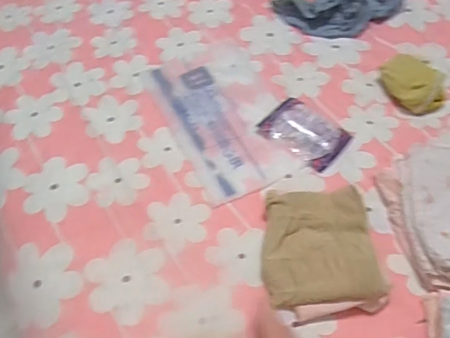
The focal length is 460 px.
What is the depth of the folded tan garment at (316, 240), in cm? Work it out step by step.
Opposite edges: (261, 275), (382, 275)
True span ≈ 13.9 cm
Apparent span = 382 - 261 = 121 px
Depth = focal length · true span / apparent span = 460 · 13.9 / 121 = 52.8 cm
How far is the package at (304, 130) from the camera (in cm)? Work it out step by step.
Opposite edges: (271, 111), (338, 156)
True span ≈ 11.0 cm
Apparent span = √((338 - 271)² + (156 - 111)²) = 81 px
Depth = focal length · true span / apparent span = 460 · 11.0 / 81 = 62.5 cm
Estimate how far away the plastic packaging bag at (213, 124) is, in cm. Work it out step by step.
Opposite edges: (192, 58), (265, 187)
True span ≈ 21.0 cm
Apparent span = √((265 - 192)² + (187 - 58)²) = 148 px
Depth = focal length · true span / apparent span = 460 · 21.0 / 148 = 65.3 cm
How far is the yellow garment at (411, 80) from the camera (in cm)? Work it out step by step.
Opposite edges: (379, 79), (444, 79)
True span ≈ 9.2 cm
Apparent span = 444 - 379 = 65 px
Depth = focal length · true span / apparent span = 460 · 9.2 / 65 = 65.1 cm
